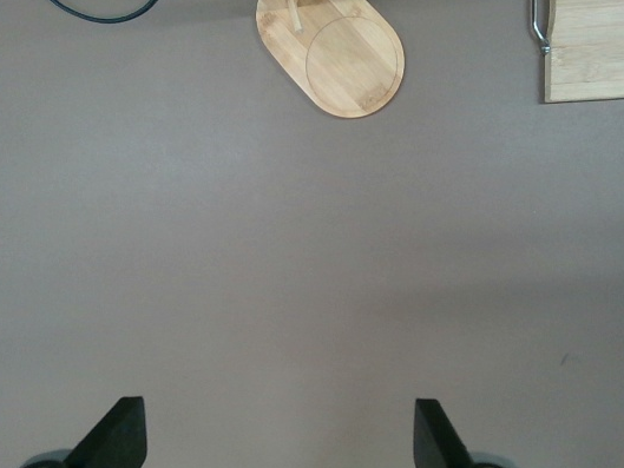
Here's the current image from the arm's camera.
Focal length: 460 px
point (x=559, y=424) distance from lens: 25.9 inches
sensor-to-point (x=198, y=357) distance: 26.2 inches
estimated depth of point (x=118, y=443): 5.1 inches
depth of point (x=360, y=2): 23.6 inches
